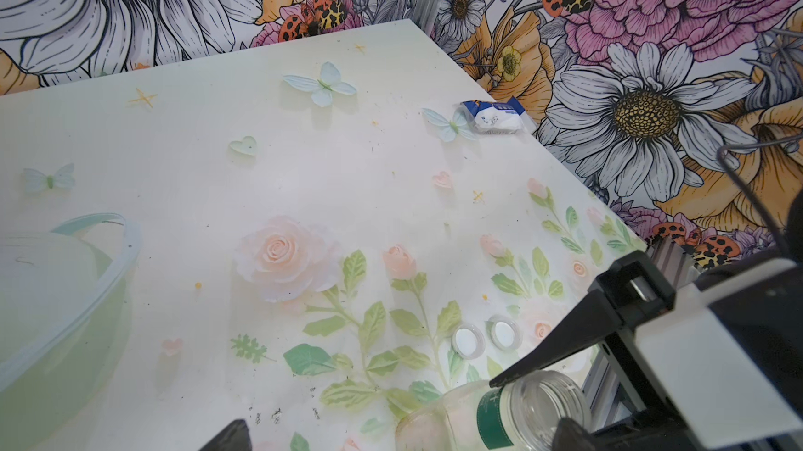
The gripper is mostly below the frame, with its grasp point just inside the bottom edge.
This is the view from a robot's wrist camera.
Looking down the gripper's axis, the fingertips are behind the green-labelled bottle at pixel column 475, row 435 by 6 cm.
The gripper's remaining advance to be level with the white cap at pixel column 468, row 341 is 25 cm.
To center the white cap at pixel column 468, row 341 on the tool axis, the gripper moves 8 cm to the right and 17 cm down.
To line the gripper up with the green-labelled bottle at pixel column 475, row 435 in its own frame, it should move 4 cm to the right and 9 cm down.
